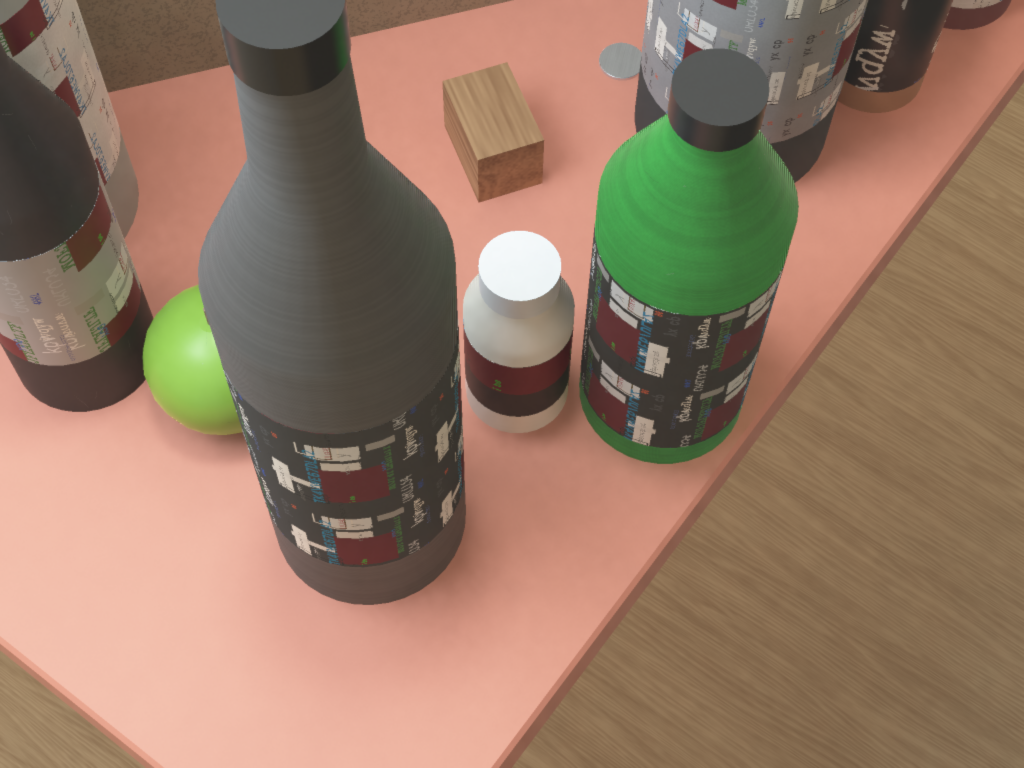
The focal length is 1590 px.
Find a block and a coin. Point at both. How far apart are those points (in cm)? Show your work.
Block: at (493, 132), depth ≈ 68.4 cm
Coin: at (620, 61), depth ≈ 74.1 cm
Gap in the image plane ≈ 7.2 cm
Depth gap = 74.1 − 68.4 = 5.7 cm
Distance = √(gap in the image plane² + depth gap²) = √(7.2² + 5.7²) = 9.2 cm
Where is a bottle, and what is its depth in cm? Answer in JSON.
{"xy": [518, 334], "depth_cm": 58.8}
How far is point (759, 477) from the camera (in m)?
1.518
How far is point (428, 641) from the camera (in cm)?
61.0
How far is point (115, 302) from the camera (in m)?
0.608
